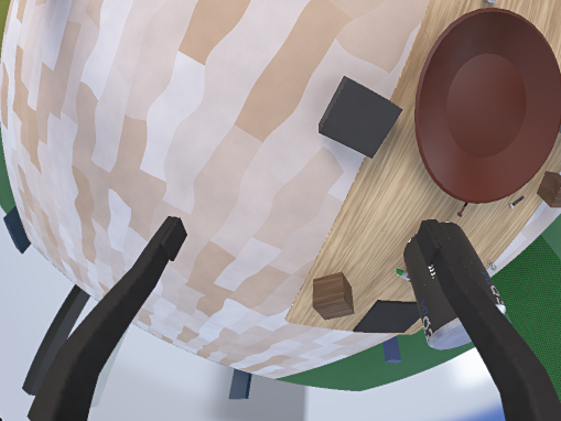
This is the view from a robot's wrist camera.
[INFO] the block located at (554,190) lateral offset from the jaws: 27.0 cm right
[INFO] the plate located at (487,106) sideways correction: 14.8 cm right
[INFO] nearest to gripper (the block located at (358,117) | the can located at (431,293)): the block
